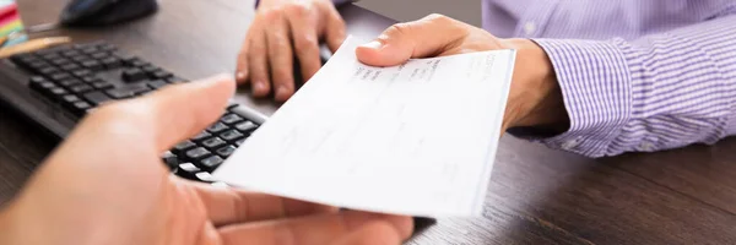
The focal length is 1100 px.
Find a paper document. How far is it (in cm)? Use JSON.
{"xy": [383, 136], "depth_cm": 61.1}
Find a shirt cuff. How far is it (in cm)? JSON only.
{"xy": [590, 94], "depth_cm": 78.0}
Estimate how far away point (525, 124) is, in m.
0.801
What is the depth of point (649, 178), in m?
0.748
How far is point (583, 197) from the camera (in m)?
0.723
